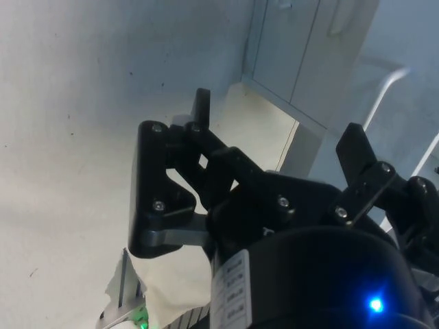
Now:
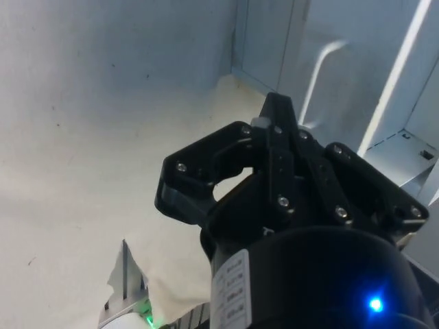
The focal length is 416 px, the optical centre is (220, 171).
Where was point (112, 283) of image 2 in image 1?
[110, 292]
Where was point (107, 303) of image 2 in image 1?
[103, 312]
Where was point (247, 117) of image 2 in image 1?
[253, 126]
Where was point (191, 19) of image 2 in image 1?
[208, 28]
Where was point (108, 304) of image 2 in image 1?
[104, 313]
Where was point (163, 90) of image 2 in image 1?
[176, 98]
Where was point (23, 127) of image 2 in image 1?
[36, 137]
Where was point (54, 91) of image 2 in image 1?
[70, 99]
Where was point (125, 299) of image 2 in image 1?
[120, 308]
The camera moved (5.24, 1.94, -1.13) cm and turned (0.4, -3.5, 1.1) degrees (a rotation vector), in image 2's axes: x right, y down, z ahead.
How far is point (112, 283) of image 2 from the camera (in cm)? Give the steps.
Same point in image 1: (110, 292)
Lens distortion: small
With the camera's turn undone = (110, 292) rotated by (-0.4, 3.5, -1.1) degrees = (139, 295)
Disparity in x = 139 − 112 = 27 px
Pixels from centre = 139 − 220 = -81 px
Depth = (focal length × move right − pixels from centre × move ahead) ÷ disparity = (416 × 5.24 − (-81) × (-1.13)) ÷ 27 = (2179.84 − 91.53) ÷ 27 = 2088.31 ÷ 27 = 77.3 cm
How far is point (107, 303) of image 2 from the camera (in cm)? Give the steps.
Same point in image 1: (103, 312)
Lens distortion: small
With the camera's turn undone = (103, 312) rotated by (-0.4, 3.5, -1.1) degrees = (132, 315)
Disparity in x = 132 − 107 = 25 px
Pixels from centre = 132 − 220 = -88 px
Depth = (focal length × move right − pixels from centre × move ahead) ÷ disparity = (416 × 5.24 − (-88) × (-1.13)) ÷ 25 = (2179.84 − 99.44) ÷ 25 = 2080.4 ÷ 25 = 83.2 cm
